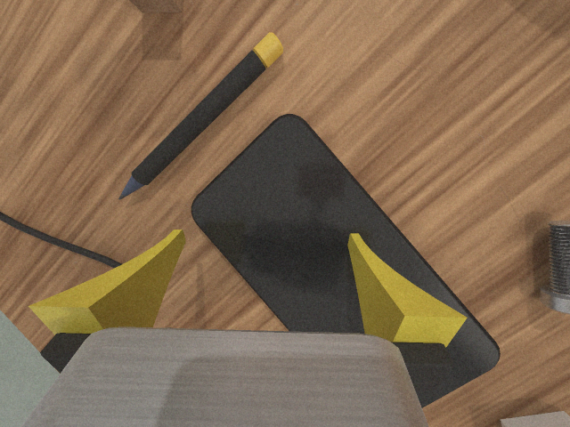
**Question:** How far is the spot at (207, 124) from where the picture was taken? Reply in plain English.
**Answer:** Its depth is about 5 in.

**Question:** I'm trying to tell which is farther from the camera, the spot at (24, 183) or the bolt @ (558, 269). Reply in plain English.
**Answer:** My answer is the spot at (24, 183).

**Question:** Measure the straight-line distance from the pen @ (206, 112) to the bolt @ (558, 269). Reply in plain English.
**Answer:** Around 7 in, point to point.

